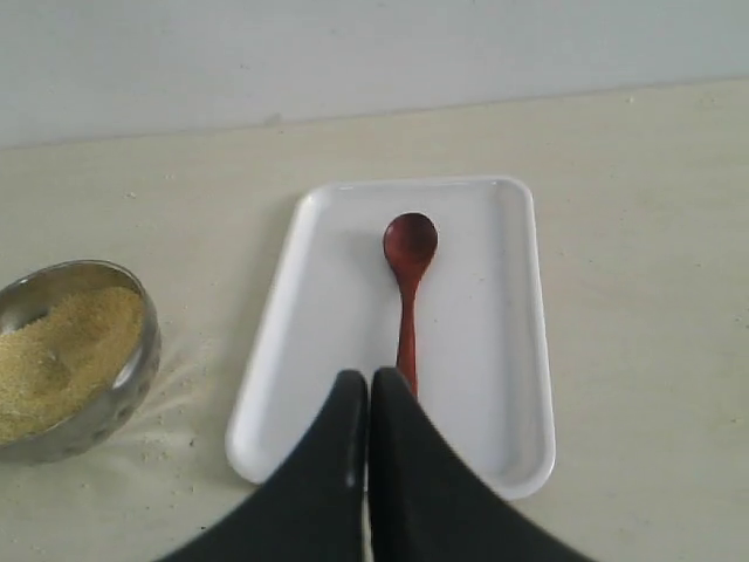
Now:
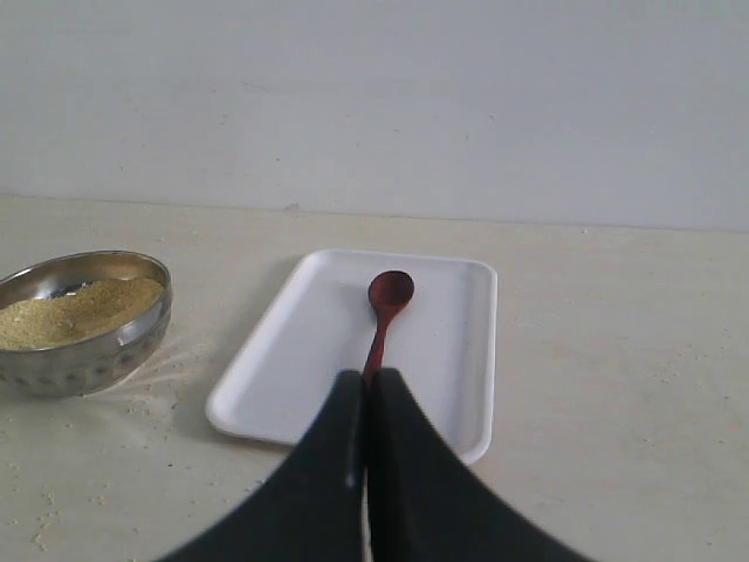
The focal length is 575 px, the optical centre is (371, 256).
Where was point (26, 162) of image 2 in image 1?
out of view
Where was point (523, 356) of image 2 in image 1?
[578, 313]
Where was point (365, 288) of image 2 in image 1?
[379, 240]
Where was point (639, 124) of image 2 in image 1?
out of view
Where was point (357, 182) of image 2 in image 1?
[345, 81]
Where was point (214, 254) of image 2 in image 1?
[197, 208]
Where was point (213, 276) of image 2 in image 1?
[201, 243]
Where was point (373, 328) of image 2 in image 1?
[398, 297]
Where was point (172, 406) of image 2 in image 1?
[190, 443]
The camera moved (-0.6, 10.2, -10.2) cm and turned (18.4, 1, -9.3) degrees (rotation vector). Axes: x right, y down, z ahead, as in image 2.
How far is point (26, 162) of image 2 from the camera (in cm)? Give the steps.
Same point in image 1: out of view, so can't triangulate
Depth by eye: about 74.9 cm
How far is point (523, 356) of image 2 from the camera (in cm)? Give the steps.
Same point in image 1: (578, 313)
Lens distortion: small
Corrected for the turn = (578, 313) rotated by (-18.4, -1, 9.3) degrees = (558, 548)
Disparity in y = 548 - 356 = 192 px
Pixels from centre = 548 - 256 = 292 px
Depth = (focal length * move down - pixels from centre * move ahead) / disparity = (575 * 10.2 - 292 * (-10.2)) / 192 = (5865 - (-2978.4)) / 192 = 8843.4 / 192 = 46.1 cm
